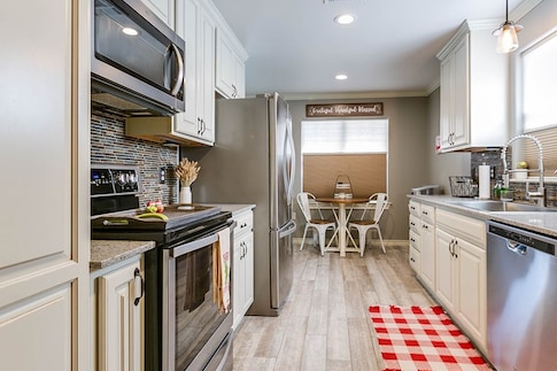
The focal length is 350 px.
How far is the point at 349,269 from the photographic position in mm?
4165

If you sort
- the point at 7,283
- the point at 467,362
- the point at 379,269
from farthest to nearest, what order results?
1. the point at 379,269
2. the point at 467,362
3. the point at 7,283

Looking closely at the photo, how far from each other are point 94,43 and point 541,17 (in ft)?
9.66

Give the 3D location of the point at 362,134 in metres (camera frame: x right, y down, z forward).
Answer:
(1.35, -0.82, 5.54)

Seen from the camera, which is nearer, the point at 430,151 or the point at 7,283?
the point at 7,283

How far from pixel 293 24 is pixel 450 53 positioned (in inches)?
64.7

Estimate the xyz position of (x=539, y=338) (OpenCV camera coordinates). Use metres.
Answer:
(1.09, 0.64, 1.43)

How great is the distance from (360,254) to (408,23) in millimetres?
3086

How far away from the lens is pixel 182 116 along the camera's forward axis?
7.11ft

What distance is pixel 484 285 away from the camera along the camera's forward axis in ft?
6.47

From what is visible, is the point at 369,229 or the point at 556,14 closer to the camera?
the point at 556,14

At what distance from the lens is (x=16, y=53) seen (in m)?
0.74

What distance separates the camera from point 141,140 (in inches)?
90.0

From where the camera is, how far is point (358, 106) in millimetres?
5470

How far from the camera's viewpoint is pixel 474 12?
106 inches

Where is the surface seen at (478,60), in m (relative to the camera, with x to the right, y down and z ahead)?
(1.75, -1.09, 2.94)

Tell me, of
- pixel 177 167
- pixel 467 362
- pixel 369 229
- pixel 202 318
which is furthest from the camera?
pixel 369 229

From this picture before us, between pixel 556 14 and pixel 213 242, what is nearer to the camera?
pixel 213 242

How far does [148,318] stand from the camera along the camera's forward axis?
1267mm

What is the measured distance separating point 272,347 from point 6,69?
211 cm

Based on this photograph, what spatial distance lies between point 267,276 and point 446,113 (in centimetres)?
250

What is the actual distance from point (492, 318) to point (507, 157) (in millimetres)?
1747

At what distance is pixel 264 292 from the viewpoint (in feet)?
9.30
